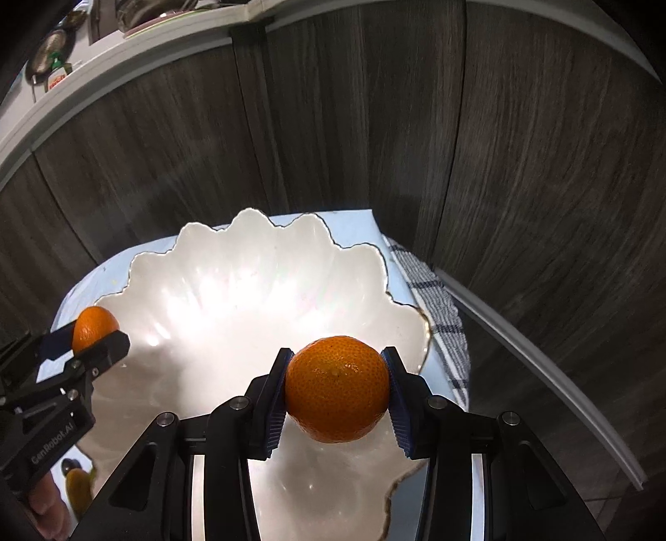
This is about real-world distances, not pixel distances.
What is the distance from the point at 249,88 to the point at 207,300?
1.333ft

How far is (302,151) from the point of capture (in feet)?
1.342

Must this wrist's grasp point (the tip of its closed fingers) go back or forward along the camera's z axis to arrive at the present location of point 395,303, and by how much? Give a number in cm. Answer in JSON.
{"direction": "forward", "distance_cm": 2.9}

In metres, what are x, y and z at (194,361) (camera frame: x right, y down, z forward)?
(-0.131, 0.070, 0.203)

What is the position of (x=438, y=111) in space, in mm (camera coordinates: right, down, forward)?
(94, -162, 184)

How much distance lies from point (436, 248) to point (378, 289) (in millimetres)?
165

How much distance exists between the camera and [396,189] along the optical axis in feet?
0.966

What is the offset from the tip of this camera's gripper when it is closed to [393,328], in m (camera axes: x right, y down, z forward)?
(0.034, -0.010, 0.026)

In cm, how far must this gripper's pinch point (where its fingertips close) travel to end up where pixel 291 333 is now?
9.2

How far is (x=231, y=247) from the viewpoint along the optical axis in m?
0.226

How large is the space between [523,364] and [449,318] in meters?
0.159

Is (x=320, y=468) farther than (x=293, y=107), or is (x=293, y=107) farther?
(x=293, y=107)

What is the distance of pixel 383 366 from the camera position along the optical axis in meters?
0.097

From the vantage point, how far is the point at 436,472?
46 millimetres

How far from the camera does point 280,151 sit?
475 millimetres

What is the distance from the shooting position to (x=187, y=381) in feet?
0.624

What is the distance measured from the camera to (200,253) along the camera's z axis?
0.726 feet

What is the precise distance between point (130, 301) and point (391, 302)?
9.32 inches

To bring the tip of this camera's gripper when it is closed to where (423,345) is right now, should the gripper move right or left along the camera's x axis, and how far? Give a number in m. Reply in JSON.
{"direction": "right", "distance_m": 0.047}

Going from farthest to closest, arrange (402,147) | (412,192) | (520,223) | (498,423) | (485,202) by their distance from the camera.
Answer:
(412,192) → (402,147) → (485,202) → (520,223) → (498,423)

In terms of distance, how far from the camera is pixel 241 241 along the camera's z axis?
0.737 feet

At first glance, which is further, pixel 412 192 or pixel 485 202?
pixel 412 192

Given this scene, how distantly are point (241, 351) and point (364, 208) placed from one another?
0.267 metres

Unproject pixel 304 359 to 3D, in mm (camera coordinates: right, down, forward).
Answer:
(-12, 28, 95)

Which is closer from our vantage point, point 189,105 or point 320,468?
point 320,468

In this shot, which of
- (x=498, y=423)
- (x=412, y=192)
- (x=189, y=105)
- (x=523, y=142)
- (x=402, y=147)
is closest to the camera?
(x=498, y=423)

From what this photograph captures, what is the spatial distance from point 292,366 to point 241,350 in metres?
0.134
